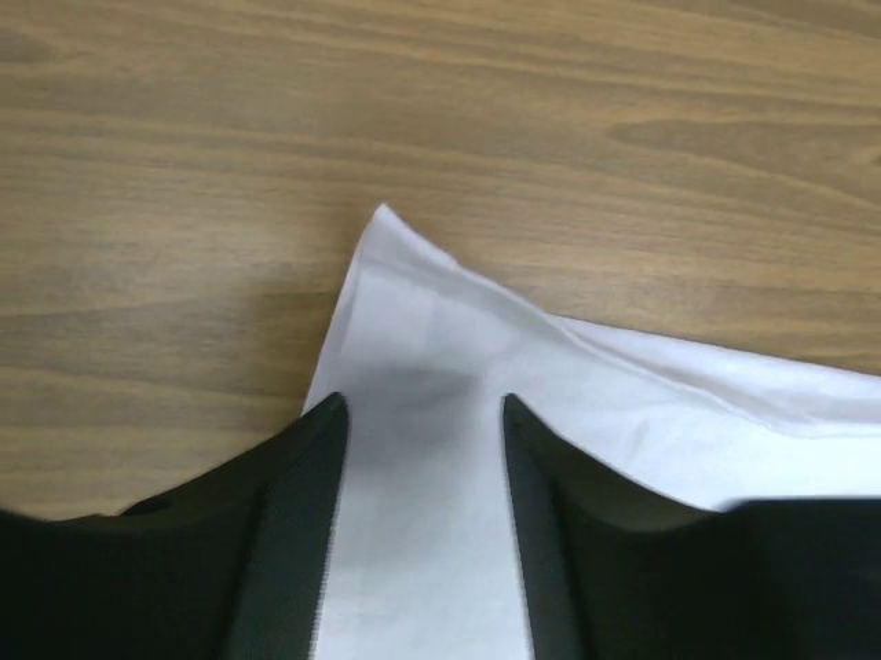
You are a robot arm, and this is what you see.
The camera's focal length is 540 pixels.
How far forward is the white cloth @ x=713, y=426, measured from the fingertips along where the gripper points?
About 1.2 cm.
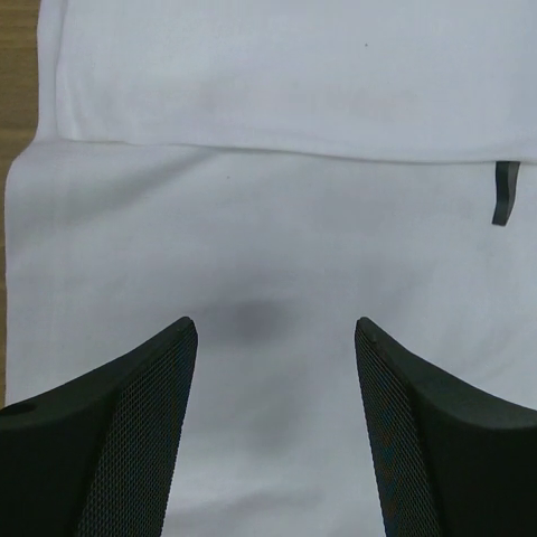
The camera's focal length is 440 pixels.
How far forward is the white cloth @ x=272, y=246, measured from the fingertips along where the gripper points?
About 5.2 cm.
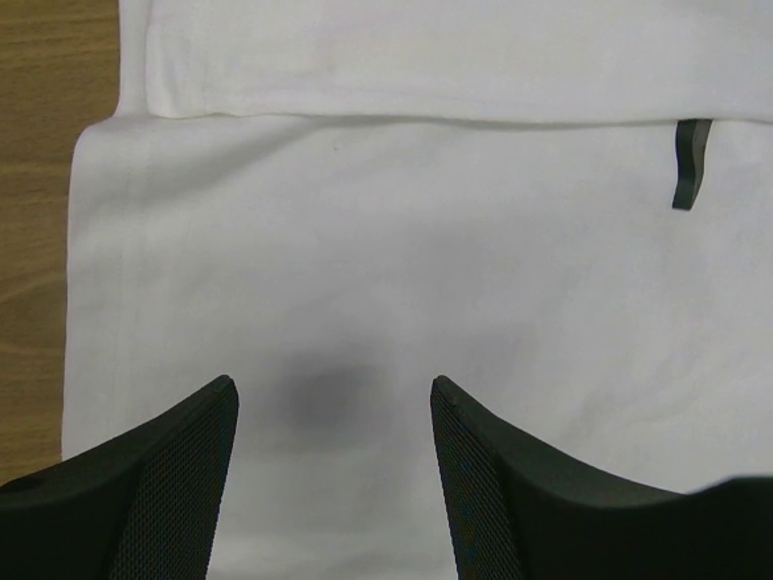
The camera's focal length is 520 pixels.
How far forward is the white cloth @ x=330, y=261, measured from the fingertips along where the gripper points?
About 5.4 cm.
